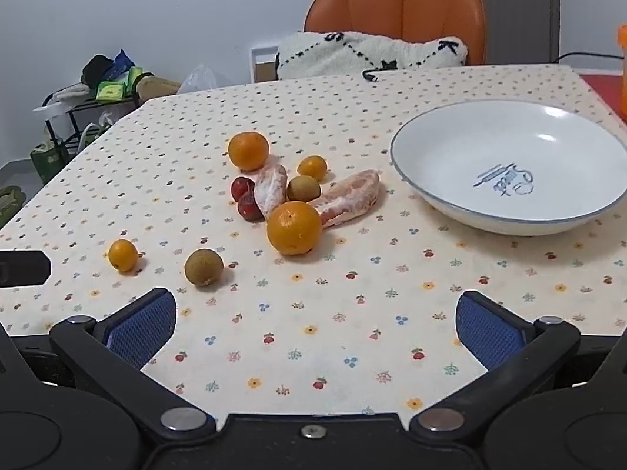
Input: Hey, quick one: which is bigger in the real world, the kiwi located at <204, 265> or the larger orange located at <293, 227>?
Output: the larger orange
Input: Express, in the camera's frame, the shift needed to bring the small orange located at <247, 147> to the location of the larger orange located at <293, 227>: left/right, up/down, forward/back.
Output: 0.050 m right, 0.066 m down and 0.120 m back
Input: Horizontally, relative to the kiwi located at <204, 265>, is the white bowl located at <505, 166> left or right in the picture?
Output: right
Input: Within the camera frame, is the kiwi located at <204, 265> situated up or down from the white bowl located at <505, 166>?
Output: down
